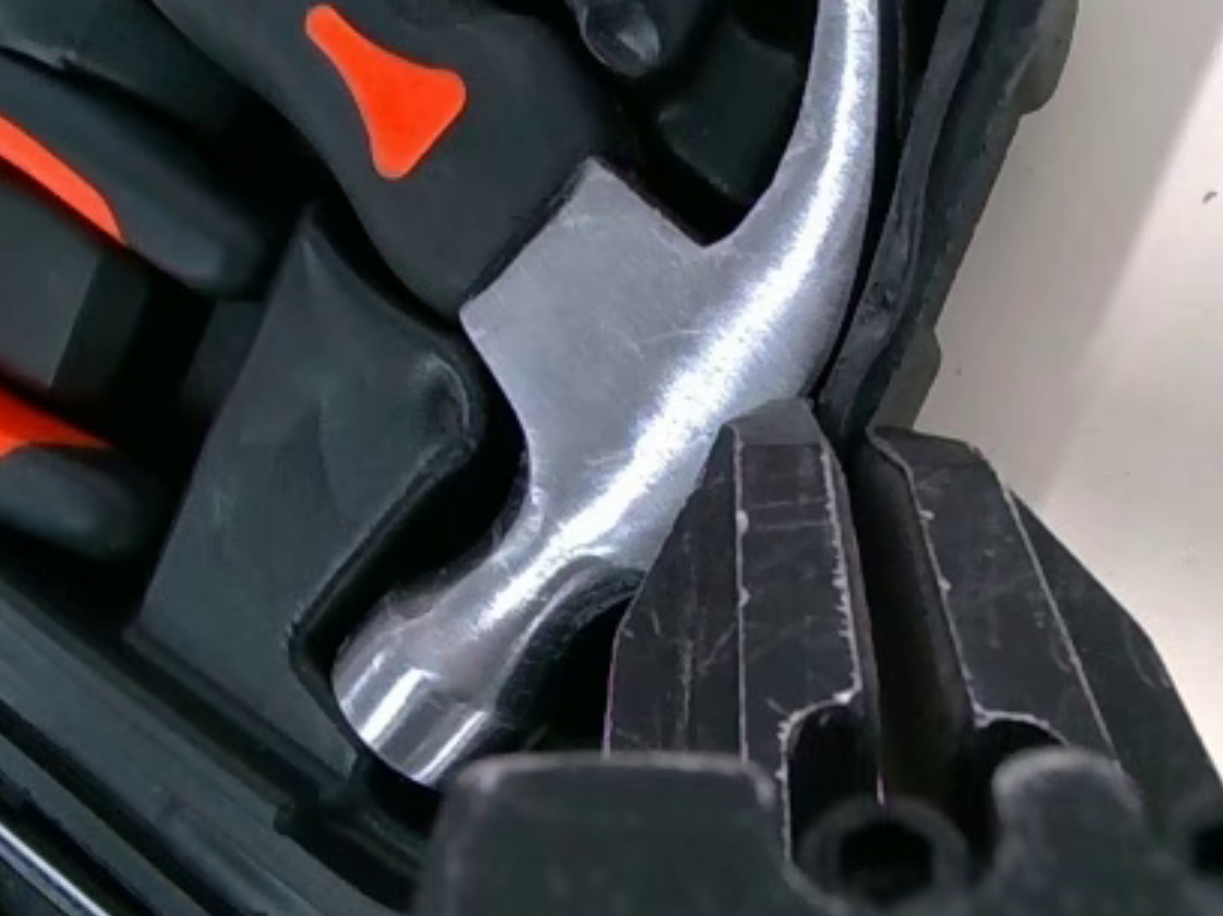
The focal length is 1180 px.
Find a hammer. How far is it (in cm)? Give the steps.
Location: (626, 334)
Opposite edges: (543, 228), (766, 401)
Size in the image = √((766 − 543)² + (401 − 228)²) = 282 px
Actual size ≈ 2.7 cm
Distance from the camera = focal length × actual size ÷ size in the image = 1180 × 2.7 ÷ 282 = 11.3 cm
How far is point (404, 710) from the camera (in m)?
0.119
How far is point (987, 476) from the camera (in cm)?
9.0
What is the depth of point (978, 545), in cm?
7.7
